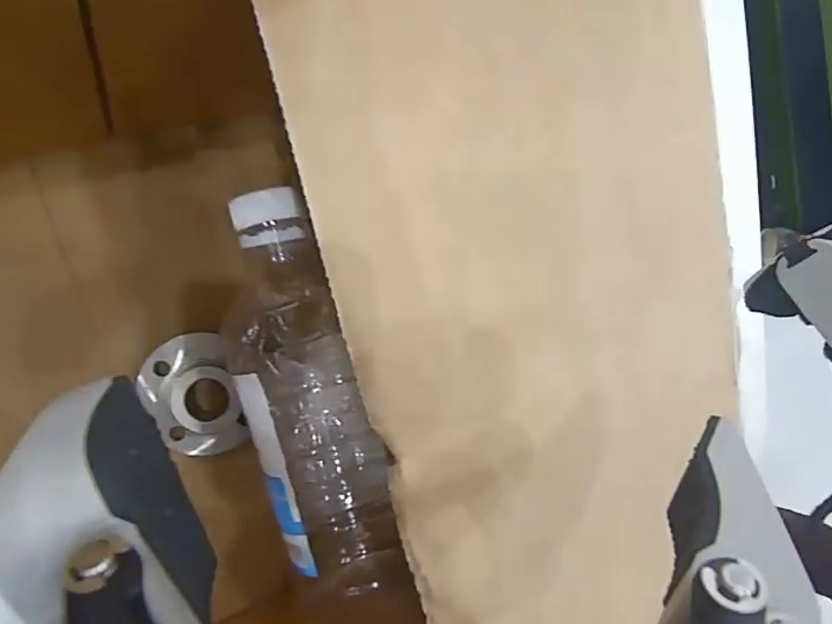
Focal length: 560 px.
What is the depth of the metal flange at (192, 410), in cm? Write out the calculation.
Real span ≈ 5.2 cm
Endpoints: (177, 337), (203, 457)
Span in pixels = √((203 − 177)² + (457 − 337)²) = 123 px
Distance = focal length × real span ÷ span in pixels = 560 × 5.2 ÷ 123 = 23.7 cm
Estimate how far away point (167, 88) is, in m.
0.187
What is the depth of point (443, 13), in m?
0.134
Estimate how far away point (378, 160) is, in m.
0.136
